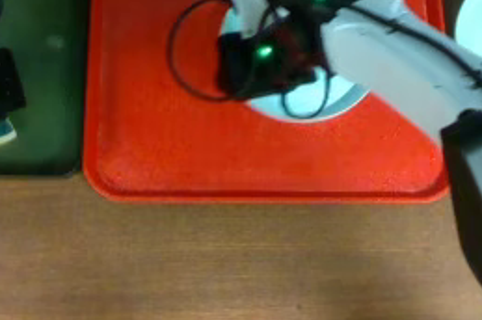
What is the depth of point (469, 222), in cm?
51.7
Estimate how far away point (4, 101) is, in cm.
84.0
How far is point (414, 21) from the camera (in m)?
0.62
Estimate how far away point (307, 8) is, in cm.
67.9
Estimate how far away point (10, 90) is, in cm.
84.3
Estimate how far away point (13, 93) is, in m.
0.84
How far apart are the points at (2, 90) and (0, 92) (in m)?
0.003
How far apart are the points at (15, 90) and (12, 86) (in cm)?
0.5
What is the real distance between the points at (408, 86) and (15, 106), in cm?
41.6
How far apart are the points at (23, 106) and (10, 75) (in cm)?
3.5
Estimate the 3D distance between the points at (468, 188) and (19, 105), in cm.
47.7
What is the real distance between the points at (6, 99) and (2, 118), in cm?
2.7
